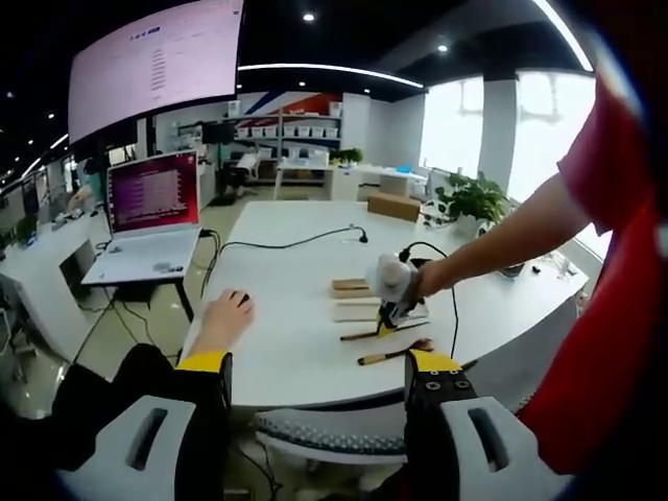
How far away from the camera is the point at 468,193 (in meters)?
0.960

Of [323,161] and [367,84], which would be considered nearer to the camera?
[323,161]

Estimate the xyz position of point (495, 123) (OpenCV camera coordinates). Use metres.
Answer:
(2.300, -1.753, 1.935)

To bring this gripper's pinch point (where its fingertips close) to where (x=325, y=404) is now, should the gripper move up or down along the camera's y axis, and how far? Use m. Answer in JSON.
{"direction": "down", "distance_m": 0.205}

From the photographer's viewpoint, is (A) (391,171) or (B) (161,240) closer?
(B) (161,240)

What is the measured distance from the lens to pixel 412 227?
1.077 metres

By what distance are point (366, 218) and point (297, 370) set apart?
34.92 inches

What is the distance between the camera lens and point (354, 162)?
3.492 metres

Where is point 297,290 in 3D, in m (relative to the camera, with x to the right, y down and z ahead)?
(-0.075, 0.100, 0.577)

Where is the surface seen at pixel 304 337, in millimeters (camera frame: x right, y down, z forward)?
(-46, 177, 437)

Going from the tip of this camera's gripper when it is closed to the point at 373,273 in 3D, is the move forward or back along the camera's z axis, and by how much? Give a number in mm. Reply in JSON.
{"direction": "forward", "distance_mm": 232}

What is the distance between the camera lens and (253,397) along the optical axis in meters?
0.303

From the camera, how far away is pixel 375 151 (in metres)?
5.590

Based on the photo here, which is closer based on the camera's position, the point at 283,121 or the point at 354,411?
the point at 354,411

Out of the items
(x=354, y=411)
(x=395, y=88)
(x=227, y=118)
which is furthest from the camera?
(x=227, y=118)

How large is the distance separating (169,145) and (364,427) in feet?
22.998

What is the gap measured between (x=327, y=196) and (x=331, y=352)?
3.388 metres

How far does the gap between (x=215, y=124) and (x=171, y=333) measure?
12.140 ft

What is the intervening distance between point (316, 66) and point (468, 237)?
442.5cm

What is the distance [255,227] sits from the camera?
3.076 ft

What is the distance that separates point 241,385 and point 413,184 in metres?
3.657

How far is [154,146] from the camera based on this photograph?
0.485m

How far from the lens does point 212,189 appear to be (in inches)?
156.83

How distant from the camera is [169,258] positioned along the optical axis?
45.2cm

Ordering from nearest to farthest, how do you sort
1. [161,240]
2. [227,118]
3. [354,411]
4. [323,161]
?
[354,411] < [161,240] < [323,161] < [227,118]

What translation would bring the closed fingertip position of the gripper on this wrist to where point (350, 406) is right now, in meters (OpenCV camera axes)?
(0.045, 0.218, 0.192)

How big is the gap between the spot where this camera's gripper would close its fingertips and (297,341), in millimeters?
335
